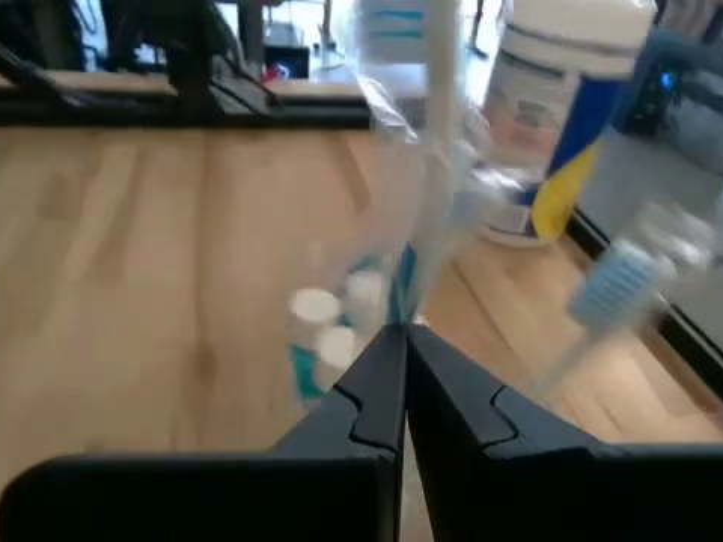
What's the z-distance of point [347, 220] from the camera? 46.1 cm
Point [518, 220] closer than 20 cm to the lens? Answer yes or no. no
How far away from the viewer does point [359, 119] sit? 62.2 cm
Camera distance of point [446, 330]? 36.0 cm
